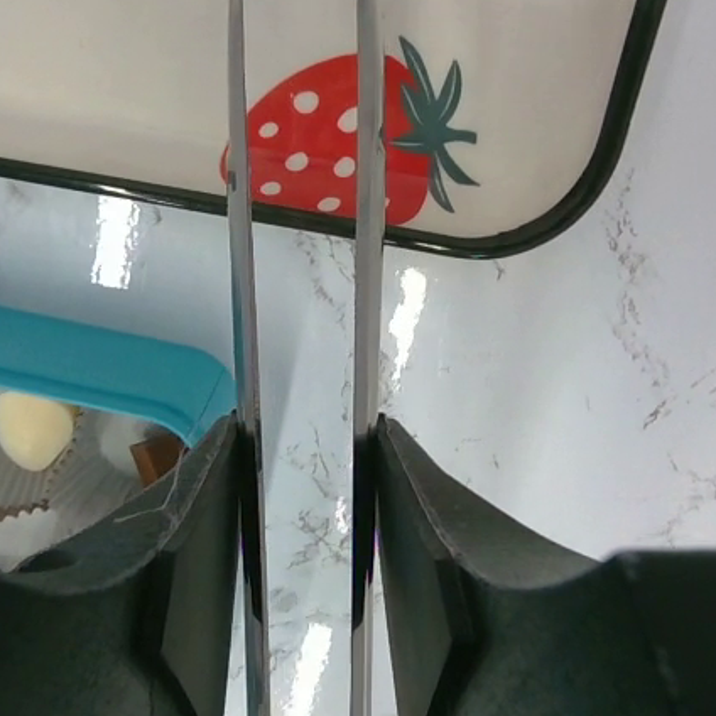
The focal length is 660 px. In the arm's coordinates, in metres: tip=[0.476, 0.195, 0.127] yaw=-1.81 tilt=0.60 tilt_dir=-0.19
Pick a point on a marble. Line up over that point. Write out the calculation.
Marble: pixel (640, 382)
Where the gripper would land: (319, 323)
Offset right in the picture ~ 0.124 m
Offset up in the picture ~ -0.023 m
Picture right, in the arm's axes = (cos(yaw), sin(yaw)) = (cos(-1.81), sin(-1.81)) = (-0.237, -0.972)
Picture up, in the arm's axes = (-sin(yaw), cos(yaw)) = (0.972, -0.237)
Move = offset right * picture right + offset up * picture up = 0.124 * (-0.237, -0.972) + (-0.023) * (0.972, -0.237) = (-0.052, -0.115) m
Goal = tip + move = (0.476, 0.195) + (-0.052, -0.115) = (0.424, 0.080) m
Length of the move = sqrt((-0.052)**2 + (-0.115)**2) = 0.126 m
Lined up before the move (within 0.02 m)? 0.126 >= 0.02, so no
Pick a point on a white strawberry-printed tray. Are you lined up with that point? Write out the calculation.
White strawberry-printed tray: pixel (54, 56)
Where the gripper would land: (319, 323)
Offset right in the picture ~ -0.089 m
Offset up in the picture ~ 0.096 m
Picture right, in the arm's axes = (cos(yaw), sin(yaw)) = (cos(-1.81), sin(-1.81)) = (-0.237, -0.972)
Picture up, in the arm's axes = (-sin(yaw), cos(yaw)) = (0.972, -0.237)
Move = offset right * picture right + offset up * picture up = -0.089 * (-0.237, -0.972) + 0.096 * (0.972, -0.237) = (0.114, 0.064) m
Goal = tip + move = (0.476, 0.195) + (0.114, 0.064) = (0.590, 0.259) m
Length of the move = sqrt(0.114**2 + 0.064**2) = 0.131 m
Lined up (within 0.02 m)? 0.131 >= 0.02, so no
